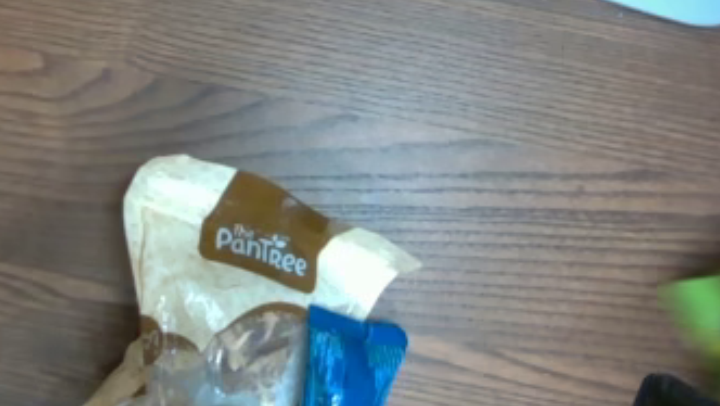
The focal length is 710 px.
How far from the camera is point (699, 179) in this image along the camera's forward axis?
18.02 inches

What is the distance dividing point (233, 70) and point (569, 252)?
0.23 metres

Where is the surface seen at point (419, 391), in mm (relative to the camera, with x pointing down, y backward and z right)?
(109, -424, 32)

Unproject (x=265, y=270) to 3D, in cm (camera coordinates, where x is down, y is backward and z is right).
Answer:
(3.6, -37.4, -5.1)

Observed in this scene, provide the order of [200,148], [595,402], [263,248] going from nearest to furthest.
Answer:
[263,248] < [200,148] < [595,402]

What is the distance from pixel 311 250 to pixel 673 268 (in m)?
0.22

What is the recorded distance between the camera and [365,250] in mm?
404

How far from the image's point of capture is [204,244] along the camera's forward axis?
0.36 m

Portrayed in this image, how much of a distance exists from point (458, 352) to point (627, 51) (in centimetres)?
20.8

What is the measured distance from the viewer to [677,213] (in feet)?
1.49

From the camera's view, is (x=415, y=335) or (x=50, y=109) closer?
(x=50, y=109)

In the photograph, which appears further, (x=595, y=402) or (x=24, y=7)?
(x=595, y=402)

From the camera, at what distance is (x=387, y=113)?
1.387 feet

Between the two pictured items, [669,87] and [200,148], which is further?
[669,87]

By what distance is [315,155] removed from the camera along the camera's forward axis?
16.32 inches

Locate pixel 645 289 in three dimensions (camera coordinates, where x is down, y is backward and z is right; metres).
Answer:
(0.050, -0.450, 0.165)

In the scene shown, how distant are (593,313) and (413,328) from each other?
0.352 ft

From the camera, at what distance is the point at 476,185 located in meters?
0.43

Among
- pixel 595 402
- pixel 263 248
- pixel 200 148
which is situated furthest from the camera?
pixel 595 402

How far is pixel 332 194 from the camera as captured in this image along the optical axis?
1.366 feet

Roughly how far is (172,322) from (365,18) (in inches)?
8.29

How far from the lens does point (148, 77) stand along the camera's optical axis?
0.40 m

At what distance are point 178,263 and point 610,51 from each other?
288 millimetres
